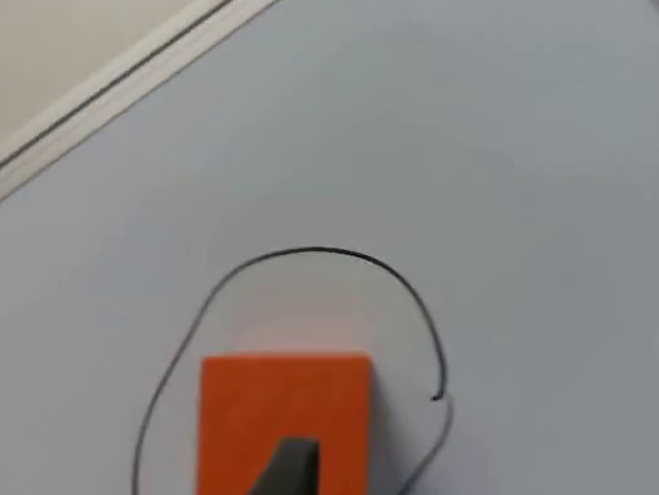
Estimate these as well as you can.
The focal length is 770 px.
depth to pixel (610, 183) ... 28.2cm
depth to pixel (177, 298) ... 28.1cm
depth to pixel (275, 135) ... 28.7cm
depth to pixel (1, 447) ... 27.7cm
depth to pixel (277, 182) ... 28.5cm
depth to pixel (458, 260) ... 28.0cm
